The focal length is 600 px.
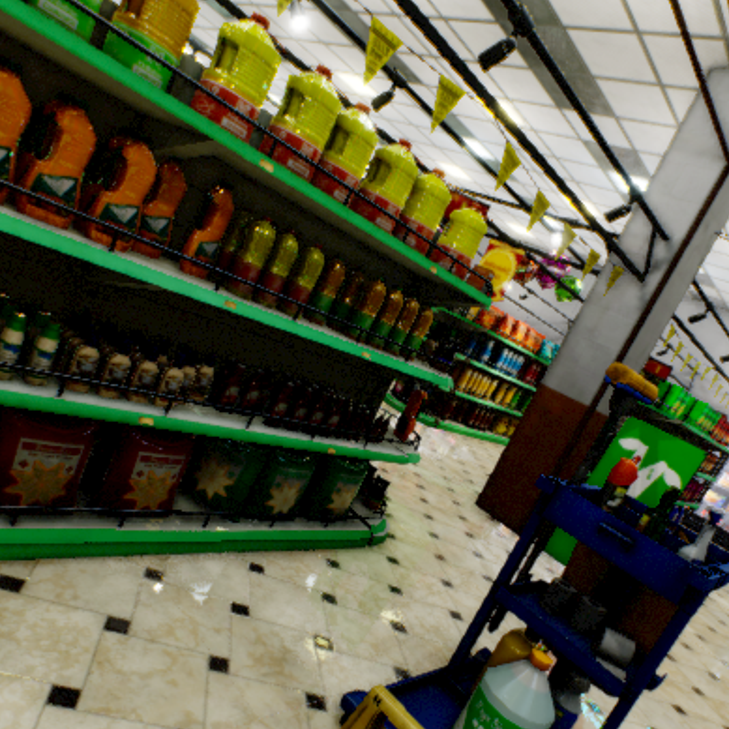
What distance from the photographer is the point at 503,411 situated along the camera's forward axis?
1199 cm

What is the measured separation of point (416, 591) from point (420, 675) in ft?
4.01

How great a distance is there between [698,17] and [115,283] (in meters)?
5.63

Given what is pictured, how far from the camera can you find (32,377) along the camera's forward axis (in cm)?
239

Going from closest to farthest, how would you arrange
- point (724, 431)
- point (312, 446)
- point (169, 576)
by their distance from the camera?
point (169, 576), point (312, 446), point (724, 431)

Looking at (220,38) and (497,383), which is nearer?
(220,38)

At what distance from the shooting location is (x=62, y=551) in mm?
2622

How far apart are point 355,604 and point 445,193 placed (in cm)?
240

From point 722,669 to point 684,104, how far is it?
19.7 feet

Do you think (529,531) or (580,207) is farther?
(580,207)

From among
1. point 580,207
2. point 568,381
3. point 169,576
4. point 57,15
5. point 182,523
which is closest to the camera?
point 57,15

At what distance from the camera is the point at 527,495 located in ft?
20.7

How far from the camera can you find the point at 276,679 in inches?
95.8

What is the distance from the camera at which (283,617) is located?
114 inches

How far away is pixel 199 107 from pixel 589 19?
546cm

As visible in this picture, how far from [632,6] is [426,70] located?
4.41 meters

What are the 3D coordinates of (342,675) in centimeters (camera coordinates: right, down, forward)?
(-10, 146, 265)

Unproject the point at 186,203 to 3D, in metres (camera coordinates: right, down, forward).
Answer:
(-0.85, -0.75, 3.06)

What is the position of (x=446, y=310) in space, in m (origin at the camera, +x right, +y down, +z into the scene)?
(1.42, -0.85, 10.31)

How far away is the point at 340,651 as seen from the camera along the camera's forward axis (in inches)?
111

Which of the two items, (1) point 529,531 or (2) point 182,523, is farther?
(2) point 182,523

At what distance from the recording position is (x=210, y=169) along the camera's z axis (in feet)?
10.1

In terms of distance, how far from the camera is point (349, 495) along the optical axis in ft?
13.0
